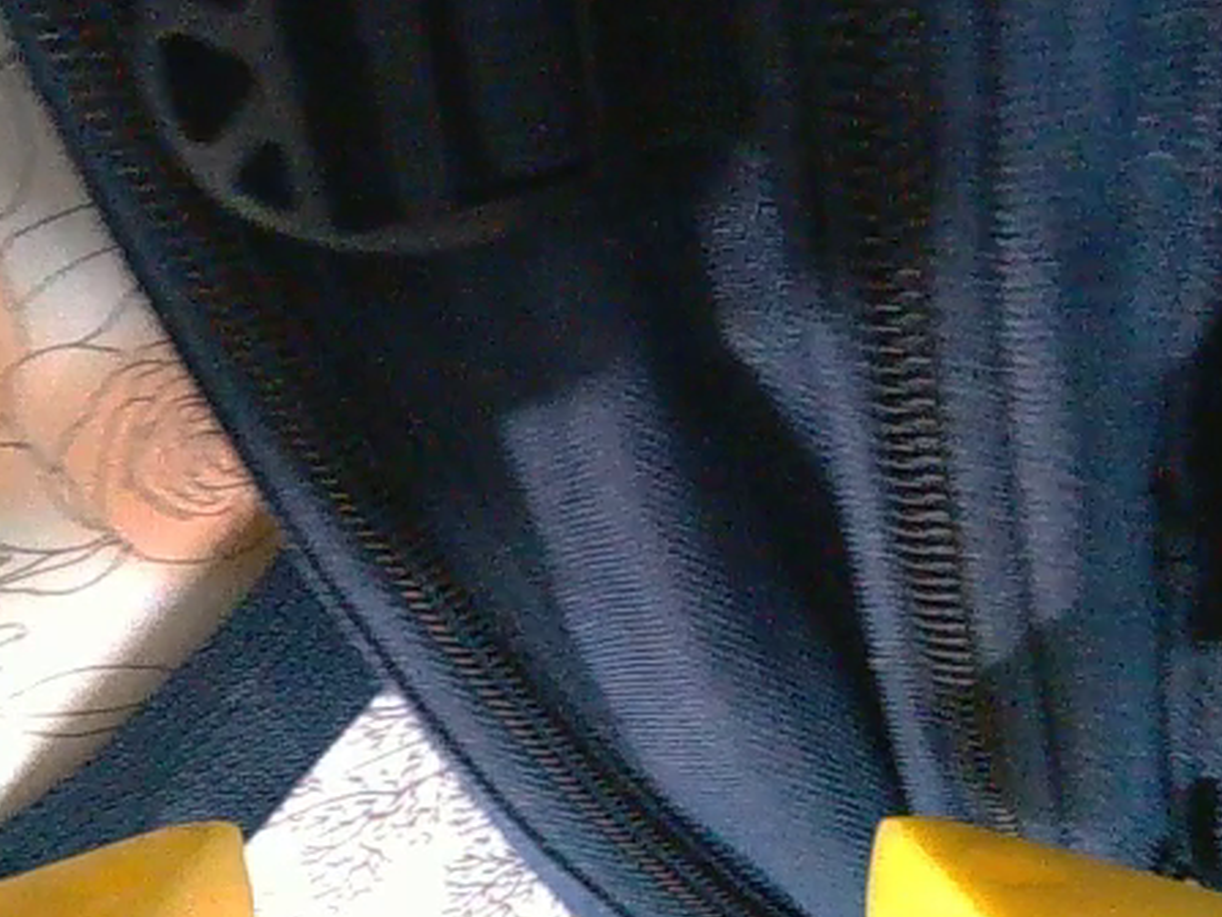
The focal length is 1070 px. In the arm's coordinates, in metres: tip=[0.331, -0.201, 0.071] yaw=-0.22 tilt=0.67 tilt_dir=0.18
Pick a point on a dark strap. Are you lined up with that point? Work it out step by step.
Dark strap: pixel (186, 754)
Spot straight below the gripper: (336, 693)
Error right in the picture ≈ -0.017 m
Error up in the picture ≈ -0.005 m
Picture right, in the arm's axes = (cos(yaw), sin(yaw)) = (cos(-0.22), sin(-0.22)) = (0.976, -0.218)
Picture up, in the arm's axes = (-sin(yaw), cos(yaw)) = (0.218, 0.976)
Move = error right × picture right + error up × picture up = -0.017 × (0.976, -0.218) + (-0.005) × (0.218, 0.976) = (-0.018, -0.001) m
Goal = tip + move = (0.331, -0.201) + (-0.018, -0.001) = (0.313, -0.202) m
Length of the move = √((-0.018)² + (-0.001)²) = 0.018 m
Lined up (within 0.02 m)? 0.018 < 0.02, so yes
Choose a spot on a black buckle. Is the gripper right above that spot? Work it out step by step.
Black buckle: pixel (347, 45)
Spot straight below the gripper: (336, 693)
Error right in the picture ≈ -0.011 m
Error up in the picture ≈ 0.069 m
Picture right, in the arm's axes = (cos(yaw), sin(yaw)) = (cos(-0.22), sin(-0.22)) = (0.976, -0.218)
Picture up, in the arm's axes = (-sin(yaw), cos(yaw)) = (0.218, 0.976)
Move = error right × picture right + error up × picture up = -0.011 × (0.976, -0.218) + 0.069 × (0.218, 0.976) = (0.004, 0.070) m
Goal = tip + move = (0.331, -0.201) + (0.004, 0.070) = (0.335, -0.131) m
Length of the move = √(0.004² + 0.070²) = 0.070 m
Lined up (within 0.02 m)? 0.070 ≥ 0.02, so no
